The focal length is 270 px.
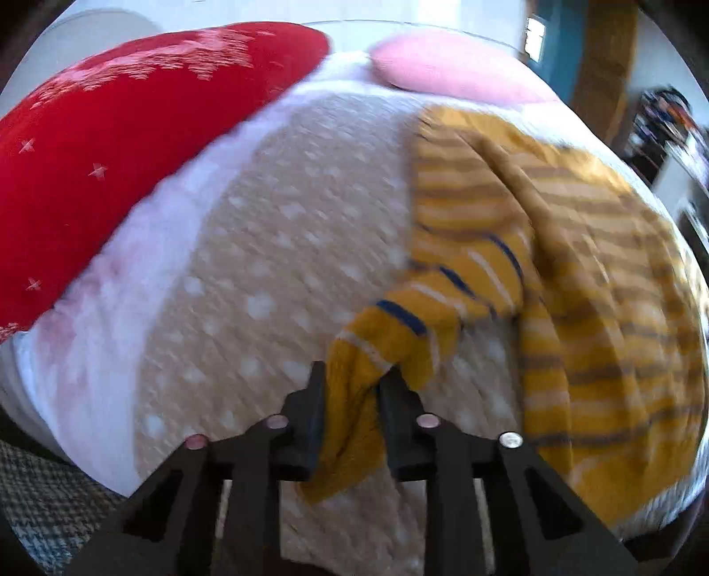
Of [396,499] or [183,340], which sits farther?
[183,340]

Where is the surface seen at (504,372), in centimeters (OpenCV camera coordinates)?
(8.5, 4.1, 13.0)

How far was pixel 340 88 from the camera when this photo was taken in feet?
1.432

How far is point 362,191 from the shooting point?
0.220 meters

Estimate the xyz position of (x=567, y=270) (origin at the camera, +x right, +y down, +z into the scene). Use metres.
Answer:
(0.135, -0.017, 0.130)

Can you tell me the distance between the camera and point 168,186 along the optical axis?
0.791 ft

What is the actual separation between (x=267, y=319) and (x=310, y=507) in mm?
101

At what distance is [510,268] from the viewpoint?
0.135 m

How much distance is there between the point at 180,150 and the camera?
248 mm

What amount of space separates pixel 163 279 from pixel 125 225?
133 mm

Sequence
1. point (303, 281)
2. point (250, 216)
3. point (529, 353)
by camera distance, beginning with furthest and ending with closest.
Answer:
point (250, 216) → point (303, 281) → point (529, 353)

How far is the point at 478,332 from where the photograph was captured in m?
0.144

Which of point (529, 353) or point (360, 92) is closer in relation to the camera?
point (529, 353)

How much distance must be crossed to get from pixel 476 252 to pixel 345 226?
0.312ft

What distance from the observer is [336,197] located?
214mm

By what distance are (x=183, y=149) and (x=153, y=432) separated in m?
0.311

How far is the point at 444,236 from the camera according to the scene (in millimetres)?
173
